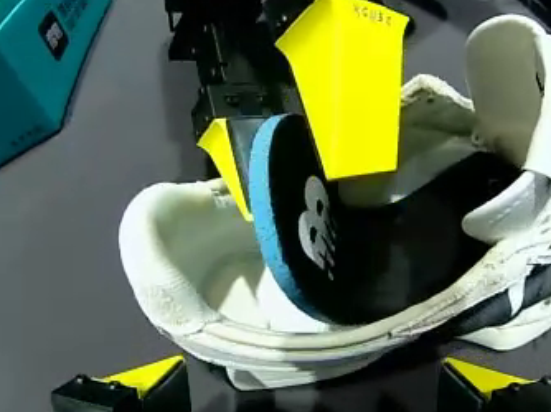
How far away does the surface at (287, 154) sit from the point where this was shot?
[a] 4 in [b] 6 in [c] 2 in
a
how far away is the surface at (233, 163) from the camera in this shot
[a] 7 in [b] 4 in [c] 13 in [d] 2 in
b
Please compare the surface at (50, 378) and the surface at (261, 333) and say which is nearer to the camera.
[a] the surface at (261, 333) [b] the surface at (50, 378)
a
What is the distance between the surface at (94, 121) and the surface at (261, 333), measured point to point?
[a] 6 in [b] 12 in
b
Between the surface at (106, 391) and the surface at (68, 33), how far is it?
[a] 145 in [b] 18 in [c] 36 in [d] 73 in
b
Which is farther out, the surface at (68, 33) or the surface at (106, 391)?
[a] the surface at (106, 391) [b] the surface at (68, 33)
b
